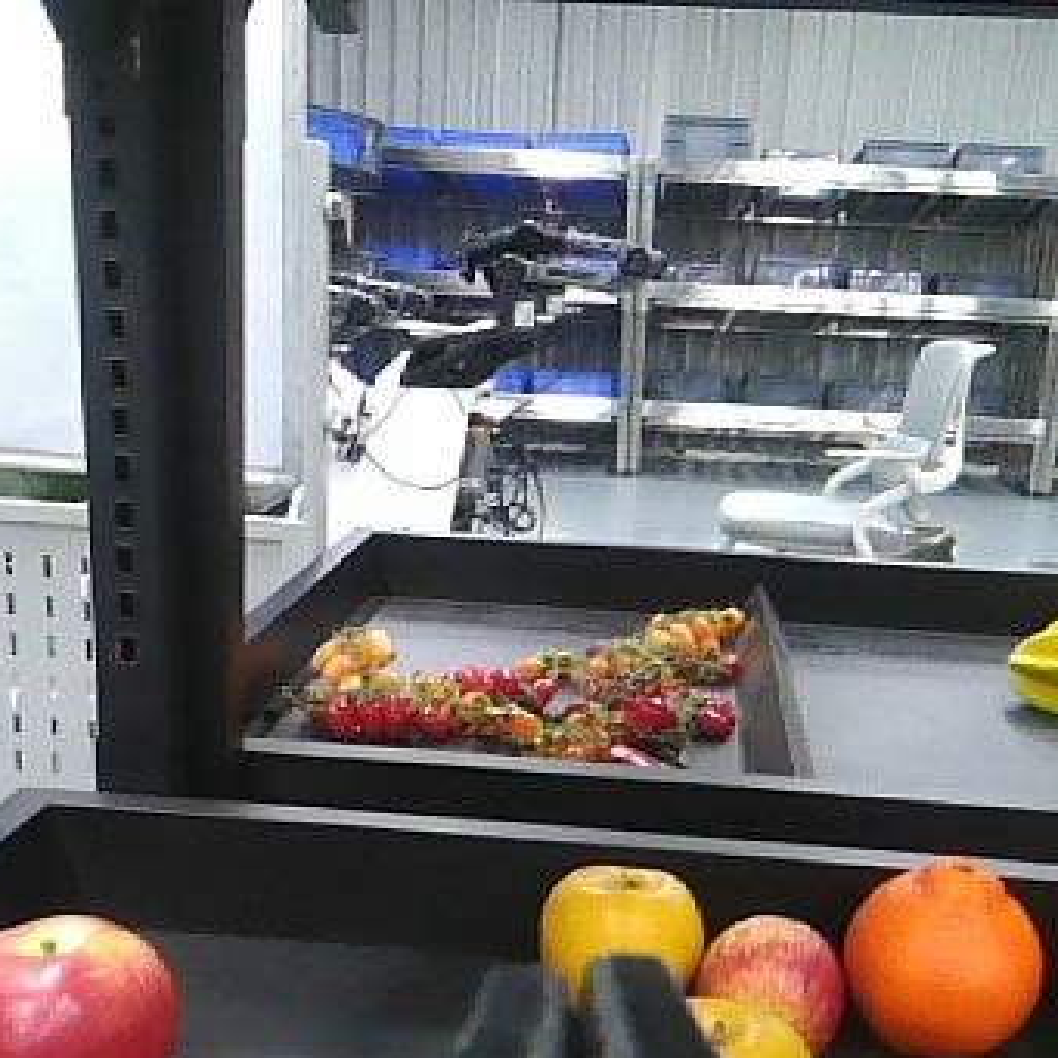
**If the apple shifted slightly right in the frame, would the horizontal distance between the apple and the orange at <944, 960> shrink?**
yes

**Which side of the apple, right or left, should a spoon go if it must sit between the apple and the orange at <944, 960> in the picture?**
right

